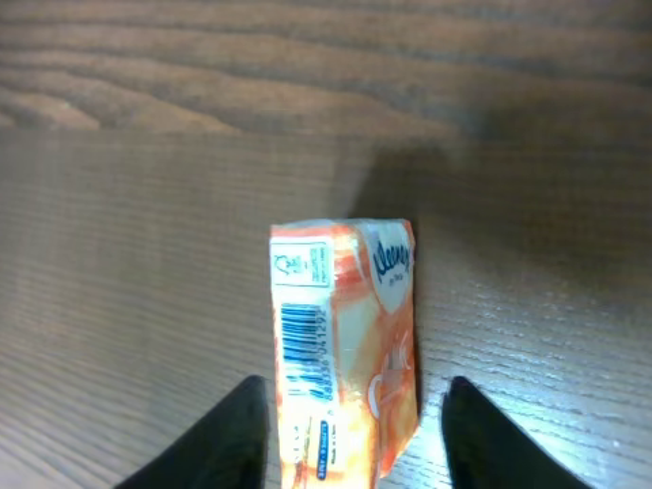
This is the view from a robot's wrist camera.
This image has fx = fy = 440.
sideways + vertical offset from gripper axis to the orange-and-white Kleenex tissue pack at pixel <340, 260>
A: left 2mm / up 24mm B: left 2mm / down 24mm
A
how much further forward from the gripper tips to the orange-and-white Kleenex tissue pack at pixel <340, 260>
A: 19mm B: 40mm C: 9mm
A
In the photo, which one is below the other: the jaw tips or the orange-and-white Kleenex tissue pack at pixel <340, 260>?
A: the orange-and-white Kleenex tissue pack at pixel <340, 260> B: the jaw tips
B
